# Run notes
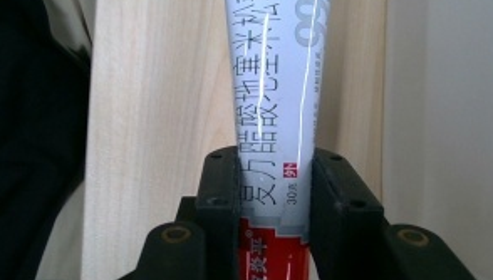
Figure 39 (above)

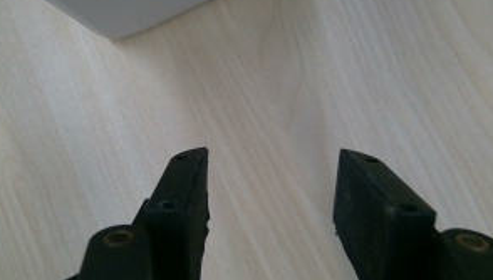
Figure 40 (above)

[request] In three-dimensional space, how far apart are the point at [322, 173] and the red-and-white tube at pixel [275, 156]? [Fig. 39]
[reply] 1.2 centimetres.
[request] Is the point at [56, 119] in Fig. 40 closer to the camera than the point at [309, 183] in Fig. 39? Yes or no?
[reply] No.
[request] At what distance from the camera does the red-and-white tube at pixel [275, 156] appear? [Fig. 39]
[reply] 8.9 centimetres.
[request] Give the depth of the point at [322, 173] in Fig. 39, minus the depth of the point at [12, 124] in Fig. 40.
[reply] -13.0 centimetres.
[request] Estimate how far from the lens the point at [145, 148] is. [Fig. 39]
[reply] 18.9 centimetres.
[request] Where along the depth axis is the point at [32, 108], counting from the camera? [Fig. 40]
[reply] 21.8 centimetres.
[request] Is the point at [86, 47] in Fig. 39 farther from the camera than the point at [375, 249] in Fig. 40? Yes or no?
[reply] Yes.
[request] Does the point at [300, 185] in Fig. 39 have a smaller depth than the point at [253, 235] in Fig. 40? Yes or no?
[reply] Yes.
